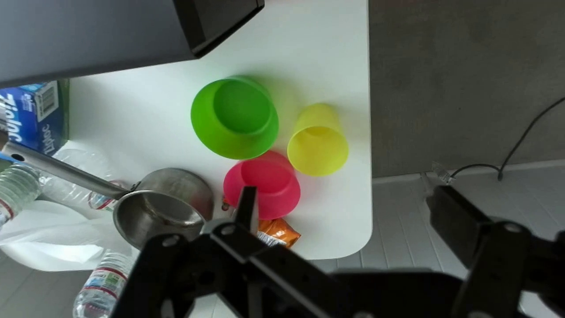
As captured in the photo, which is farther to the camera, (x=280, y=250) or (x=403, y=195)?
(x=403, y=195)

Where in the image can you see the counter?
[326,66]

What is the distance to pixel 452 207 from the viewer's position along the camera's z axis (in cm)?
14.1

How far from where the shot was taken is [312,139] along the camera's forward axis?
48.2cm

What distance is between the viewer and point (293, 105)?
45.9 cm

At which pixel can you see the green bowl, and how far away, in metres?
[235, 117], 0.478 metres

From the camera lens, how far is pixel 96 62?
0.795 ft

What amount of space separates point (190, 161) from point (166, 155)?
41 millimetres

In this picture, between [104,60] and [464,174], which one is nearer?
[104,60]

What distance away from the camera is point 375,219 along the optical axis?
1.186m

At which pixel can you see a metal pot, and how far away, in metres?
(189, 189), 0.502 metres

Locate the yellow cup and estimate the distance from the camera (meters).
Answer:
(318, 145), 0.474 meters

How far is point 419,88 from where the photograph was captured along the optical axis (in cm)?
120.3

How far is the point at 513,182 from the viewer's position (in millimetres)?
1228

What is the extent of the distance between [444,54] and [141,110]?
104.9cm

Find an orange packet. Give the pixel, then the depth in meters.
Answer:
[280, 231], 0.539 meters

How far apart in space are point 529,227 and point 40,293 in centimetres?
148.4

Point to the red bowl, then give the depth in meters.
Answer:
(267, 181), 0.531 meters

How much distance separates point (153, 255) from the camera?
0.329 feet

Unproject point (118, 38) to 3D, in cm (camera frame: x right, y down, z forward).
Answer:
(-11.6, -8.6, 22.7)

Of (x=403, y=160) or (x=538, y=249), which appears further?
(x=403, y=160)

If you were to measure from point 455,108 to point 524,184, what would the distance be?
37.7cm

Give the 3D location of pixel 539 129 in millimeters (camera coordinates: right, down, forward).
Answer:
(977, -121, 1245)
